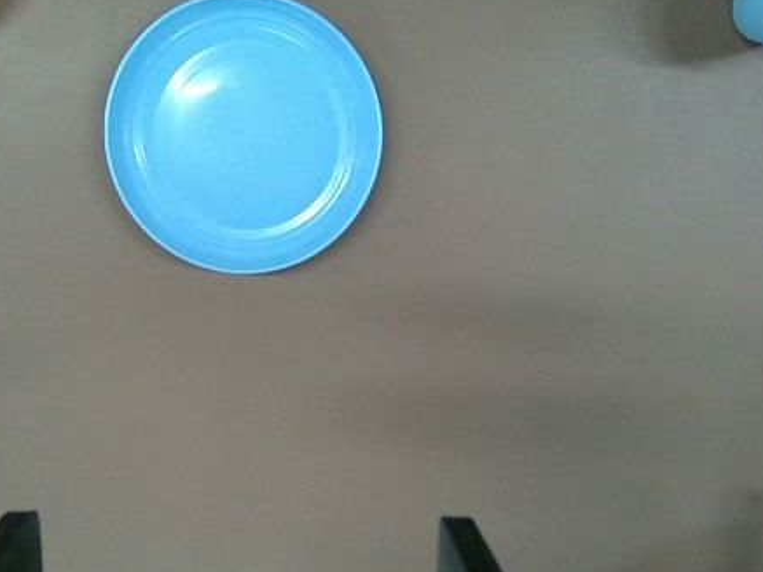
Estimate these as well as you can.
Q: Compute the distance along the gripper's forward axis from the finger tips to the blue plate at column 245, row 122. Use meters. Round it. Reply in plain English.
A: Along the gripper's pointing direction, the blue plate at column 245, row 122 lies ahead of the fingertips by 0.35 meters.
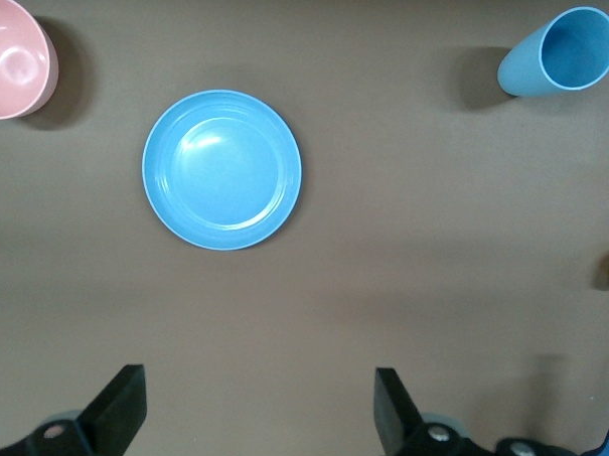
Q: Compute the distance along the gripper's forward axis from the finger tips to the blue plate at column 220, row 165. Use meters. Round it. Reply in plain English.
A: Along the gripper's pointing direction, the blue plate at column 220, row 165 lies ahead of the fingertips by 0.35 meters.
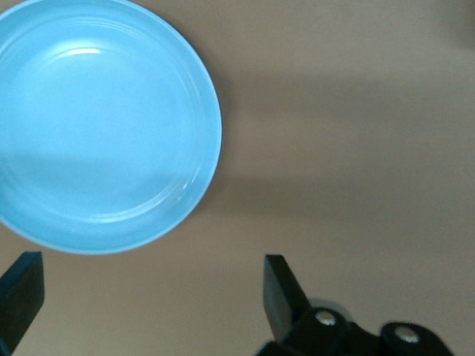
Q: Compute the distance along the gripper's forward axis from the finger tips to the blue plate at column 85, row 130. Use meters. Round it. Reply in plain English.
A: Along the gripper's pointing direction, the blue plate at column 85, row 130 lies ahead of the fingertips by 0.13 meters.
